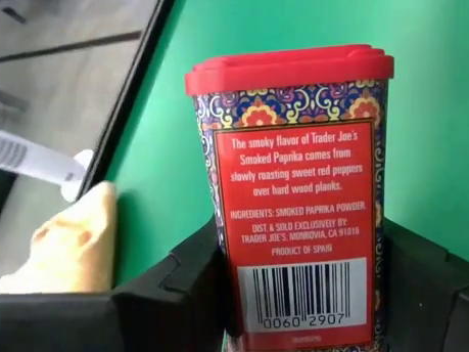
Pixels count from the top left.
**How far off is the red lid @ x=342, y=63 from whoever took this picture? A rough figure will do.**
It's about 7 centimetres away.

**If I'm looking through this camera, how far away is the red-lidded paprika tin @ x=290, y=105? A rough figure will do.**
Looks like 7 centimetres.

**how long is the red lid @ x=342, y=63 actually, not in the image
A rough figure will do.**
4 centimetres.

